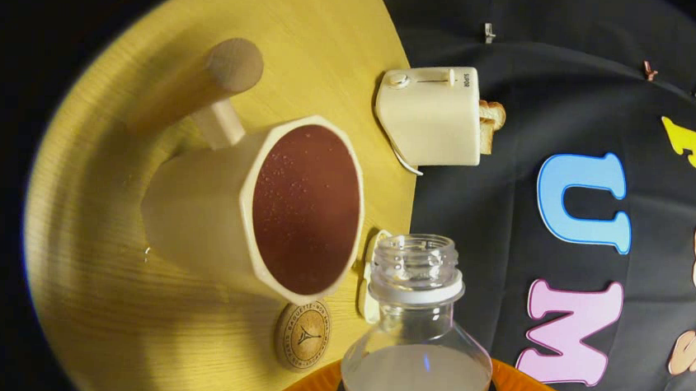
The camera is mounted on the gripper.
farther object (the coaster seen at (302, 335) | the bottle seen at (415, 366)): the coaster
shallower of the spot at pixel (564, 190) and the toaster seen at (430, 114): the toaster seen at (430, 114)
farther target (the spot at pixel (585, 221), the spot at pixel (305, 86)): the spot at pixel (585, 221)
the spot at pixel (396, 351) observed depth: 8 cm
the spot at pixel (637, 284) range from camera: 36 cm
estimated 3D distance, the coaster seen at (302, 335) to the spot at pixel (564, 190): 70 cm
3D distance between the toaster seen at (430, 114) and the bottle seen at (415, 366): 36 cm
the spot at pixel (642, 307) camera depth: 33 cm
